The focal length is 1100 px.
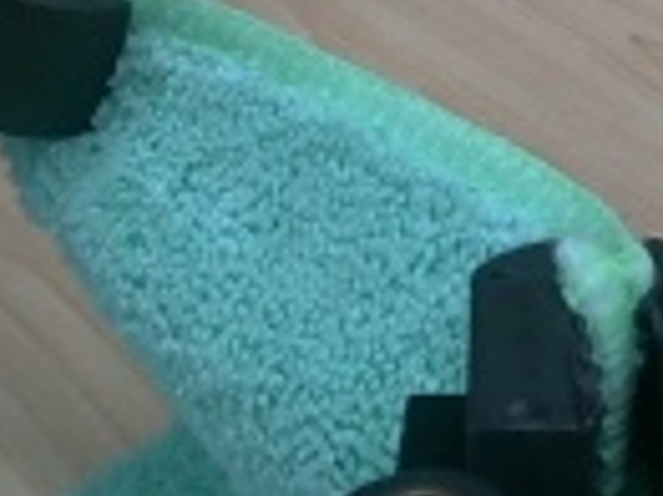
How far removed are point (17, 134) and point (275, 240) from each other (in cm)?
4.0

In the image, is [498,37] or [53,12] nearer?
[53,12]

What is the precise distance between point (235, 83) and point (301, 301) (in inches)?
1.11

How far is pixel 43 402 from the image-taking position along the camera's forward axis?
0.801 feet

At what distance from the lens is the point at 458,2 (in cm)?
32.6

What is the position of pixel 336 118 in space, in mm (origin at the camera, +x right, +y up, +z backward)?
(1, 13, -114)

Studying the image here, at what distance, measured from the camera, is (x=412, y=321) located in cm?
10.0

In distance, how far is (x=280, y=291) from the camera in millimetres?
112

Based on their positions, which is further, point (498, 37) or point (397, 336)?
point (498, 37)

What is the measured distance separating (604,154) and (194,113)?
0.162m

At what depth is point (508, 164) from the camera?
10.2 centimetres

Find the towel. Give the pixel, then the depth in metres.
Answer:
(306, 245), 0.111 metres

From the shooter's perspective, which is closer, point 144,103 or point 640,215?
point 144,103

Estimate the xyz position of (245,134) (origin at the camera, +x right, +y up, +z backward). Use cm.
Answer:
(-0.9, 1.2, -12.0)

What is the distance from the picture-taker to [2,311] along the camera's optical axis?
26.8 cm

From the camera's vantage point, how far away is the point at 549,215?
0.315ft

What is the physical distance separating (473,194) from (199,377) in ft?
0.122

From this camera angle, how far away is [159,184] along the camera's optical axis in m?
0.127
